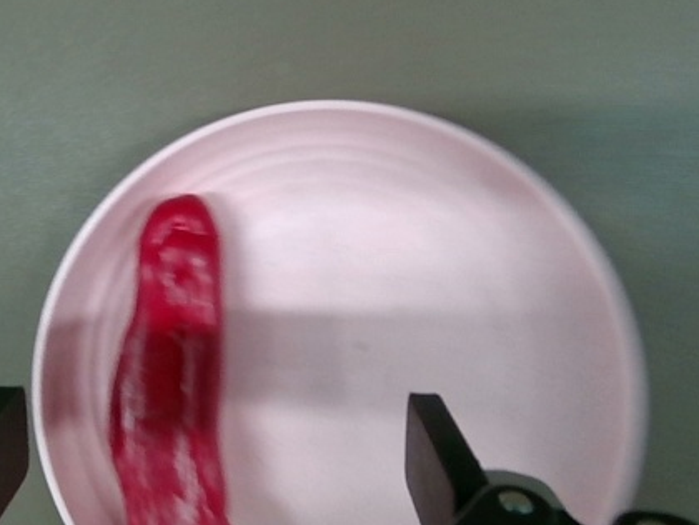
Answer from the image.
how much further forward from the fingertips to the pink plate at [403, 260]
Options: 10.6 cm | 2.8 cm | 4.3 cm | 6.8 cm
6.8 cm
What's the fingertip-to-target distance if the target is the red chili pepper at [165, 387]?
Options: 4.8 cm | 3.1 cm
4.8 cm
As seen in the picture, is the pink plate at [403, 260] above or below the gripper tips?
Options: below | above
above
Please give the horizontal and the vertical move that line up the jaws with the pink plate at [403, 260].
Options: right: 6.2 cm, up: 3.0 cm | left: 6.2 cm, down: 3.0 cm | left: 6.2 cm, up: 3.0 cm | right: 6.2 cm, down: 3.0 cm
right: 6.2 cm, up: 3.0 cm
